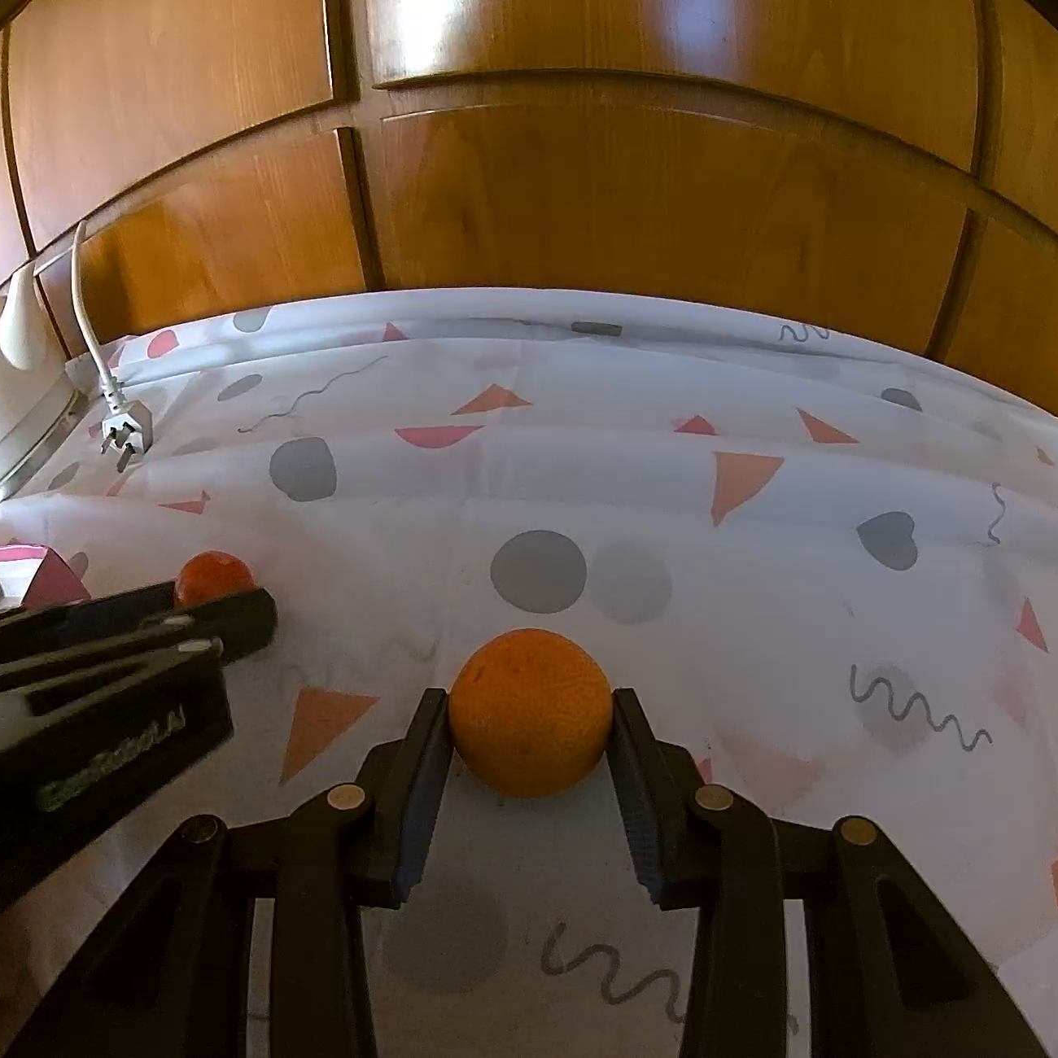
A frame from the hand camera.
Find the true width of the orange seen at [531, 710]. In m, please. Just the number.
0.037
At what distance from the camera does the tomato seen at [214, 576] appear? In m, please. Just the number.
0.137
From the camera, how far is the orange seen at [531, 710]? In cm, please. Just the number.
9.8
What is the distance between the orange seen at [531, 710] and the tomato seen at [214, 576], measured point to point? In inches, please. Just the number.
4.4
